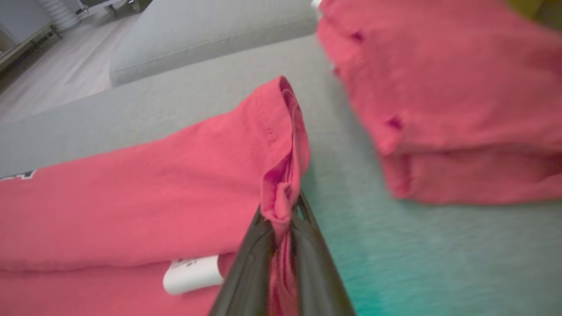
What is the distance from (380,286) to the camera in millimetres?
99

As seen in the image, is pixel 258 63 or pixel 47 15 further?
pixel 47 15

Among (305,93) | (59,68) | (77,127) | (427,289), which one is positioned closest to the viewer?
(427,289)

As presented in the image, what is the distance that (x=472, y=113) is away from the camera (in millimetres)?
109

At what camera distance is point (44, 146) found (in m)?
0.213

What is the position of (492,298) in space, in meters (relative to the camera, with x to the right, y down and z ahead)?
(0.094, 0.055, 0.091)

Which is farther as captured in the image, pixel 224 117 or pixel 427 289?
pixel 224 117

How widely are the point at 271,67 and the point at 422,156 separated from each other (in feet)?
0.572

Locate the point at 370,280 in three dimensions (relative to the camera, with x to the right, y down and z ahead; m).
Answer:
(0.042, 0.050, 0.101)

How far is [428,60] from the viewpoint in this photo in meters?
0.116

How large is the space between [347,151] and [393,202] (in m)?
0.043

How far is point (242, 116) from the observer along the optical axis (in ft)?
0.412

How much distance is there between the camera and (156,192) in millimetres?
130

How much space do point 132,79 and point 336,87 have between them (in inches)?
17.39

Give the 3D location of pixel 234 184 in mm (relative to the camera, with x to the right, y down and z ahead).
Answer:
(-26, 5, 120)

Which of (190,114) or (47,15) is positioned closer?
(190,114)

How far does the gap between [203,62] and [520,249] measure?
32.7cm

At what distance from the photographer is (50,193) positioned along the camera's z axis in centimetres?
15.3

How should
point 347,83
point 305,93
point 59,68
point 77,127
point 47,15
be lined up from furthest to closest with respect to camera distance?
point 47,15, point 59,68, point 77,127, point 305,93, point 347,83

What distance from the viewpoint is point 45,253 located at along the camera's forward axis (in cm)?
12.7

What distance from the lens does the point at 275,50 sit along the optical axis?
24.8 centimetres

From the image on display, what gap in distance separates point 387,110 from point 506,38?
8.8 cm

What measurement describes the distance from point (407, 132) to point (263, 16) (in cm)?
41.1
